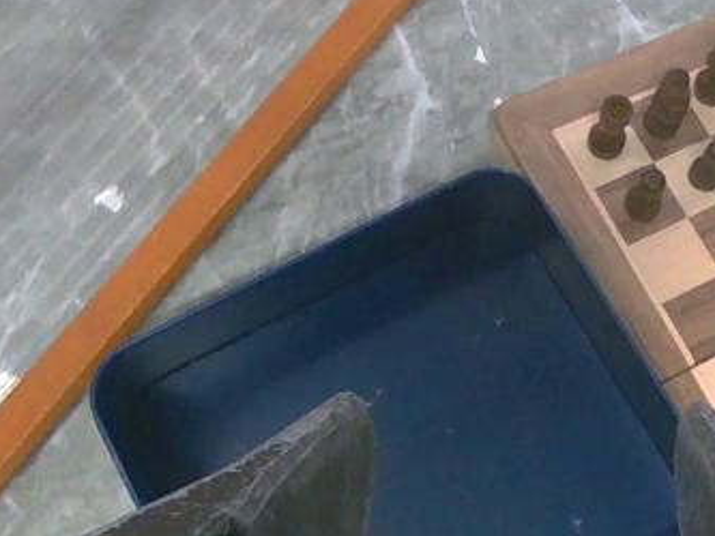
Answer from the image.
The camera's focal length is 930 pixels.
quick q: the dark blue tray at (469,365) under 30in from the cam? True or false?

true

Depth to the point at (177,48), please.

46.4cm

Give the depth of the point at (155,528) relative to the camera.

9.7cm

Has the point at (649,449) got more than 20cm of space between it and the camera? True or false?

true

